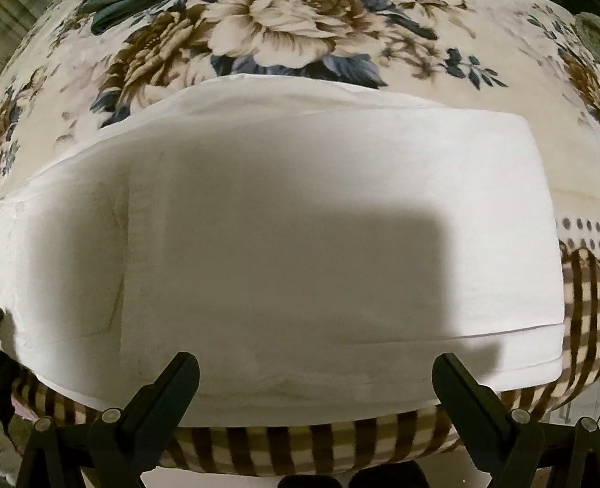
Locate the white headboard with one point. I'd need a view that shows the white headboard, and this one doesn't.
